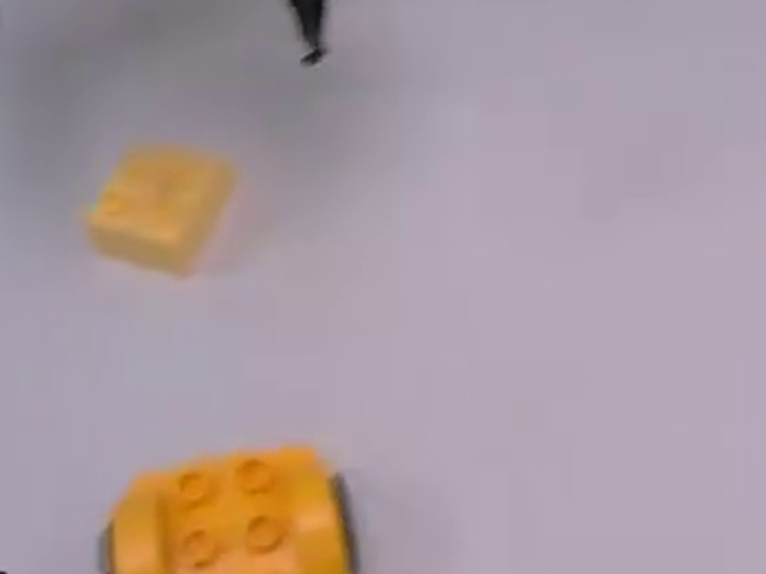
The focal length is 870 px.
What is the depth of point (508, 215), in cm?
31.2
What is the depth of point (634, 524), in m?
0.251
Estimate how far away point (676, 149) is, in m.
0.337
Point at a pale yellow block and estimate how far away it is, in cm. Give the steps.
Location: (160, 206)
Endpoints: (130, 261), (185, 151)
Size in pixels = sqrt((185 - 130)**2 + (261 - 151)**2) = 123 px
Physical size ~ 4.1 cm
Distance = focal length * physical size / size in pixels = 870 * 4.1 / 123 = 29.0 cm
